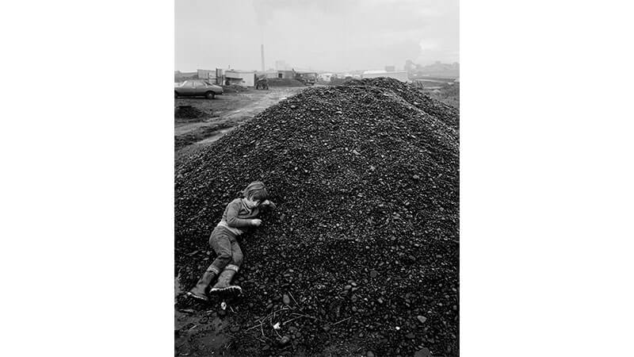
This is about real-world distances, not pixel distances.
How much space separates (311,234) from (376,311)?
537mm

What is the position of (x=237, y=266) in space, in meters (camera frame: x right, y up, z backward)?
(-0.43, -0.48, -2.35)

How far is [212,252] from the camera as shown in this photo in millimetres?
2488

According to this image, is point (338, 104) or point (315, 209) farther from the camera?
point (338, 104)

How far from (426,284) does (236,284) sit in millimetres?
1018

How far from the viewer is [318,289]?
2.27 meters

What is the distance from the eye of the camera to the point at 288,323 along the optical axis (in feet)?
7.24

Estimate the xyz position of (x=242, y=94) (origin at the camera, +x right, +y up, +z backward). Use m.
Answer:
(-0.50, 0.57, -2.92)

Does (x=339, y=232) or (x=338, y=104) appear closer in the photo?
(x=339, y=232)

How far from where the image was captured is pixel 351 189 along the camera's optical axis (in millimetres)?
2545

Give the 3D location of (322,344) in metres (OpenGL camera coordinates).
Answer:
(0.03, -0.83, -2.15)

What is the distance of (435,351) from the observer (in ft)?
7.11

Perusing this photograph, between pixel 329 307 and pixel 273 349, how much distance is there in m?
0.35

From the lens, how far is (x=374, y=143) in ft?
9.06

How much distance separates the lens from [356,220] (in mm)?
2441

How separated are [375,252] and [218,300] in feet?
2.89

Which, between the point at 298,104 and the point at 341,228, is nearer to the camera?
the point at 341,228

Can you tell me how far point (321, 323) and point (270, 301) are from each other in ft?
0.95

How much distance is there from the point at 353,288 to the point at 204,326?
0.81 meters

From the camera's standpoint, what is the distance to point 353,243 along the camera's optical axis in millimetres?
2365

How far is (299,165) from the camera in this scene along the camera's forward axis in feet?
8.71
